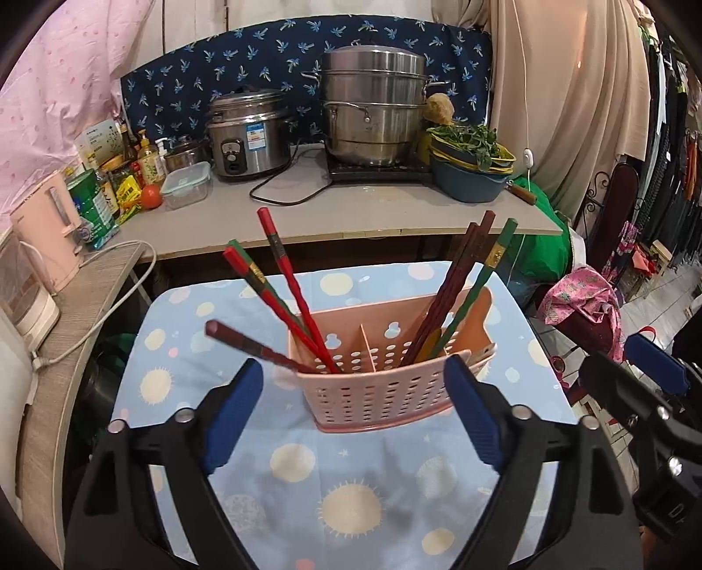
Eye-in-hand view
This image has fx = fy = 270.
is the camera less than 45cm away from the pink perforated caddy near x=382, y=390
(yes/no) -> Yes
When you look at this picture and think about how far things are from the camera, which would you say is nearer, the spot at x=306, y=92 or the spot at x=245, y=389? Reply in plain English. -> Comparing how far the spot at x=306, y=92 and the spot at x=245, y=389 are from the camera, the nearer is the spot at x=245, y=389.
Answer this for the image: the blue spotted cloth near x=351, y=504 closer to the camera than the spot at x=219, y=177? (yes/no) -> Yes
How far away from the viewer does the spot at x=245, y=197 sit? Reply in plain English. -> The spot at x=245, y=197 appears at a camera distance of 63.4cm.
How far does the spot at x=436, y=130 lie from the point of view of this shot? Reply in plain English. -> Along the camera's viewing axis, the spot at x=436, y=130 is 61.2cm out.
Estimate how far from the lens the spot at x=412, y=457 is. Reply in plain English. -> Looking through the camera, the spot at x=412, y=457 is about 25.0cm away.
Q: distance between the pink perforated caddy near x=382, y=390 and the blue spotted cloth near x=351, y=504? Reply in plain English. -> The pink perforated caddy near x=382, y=390 and the blue spotted cloth near x=351, y=504 are 14.8cm apart.
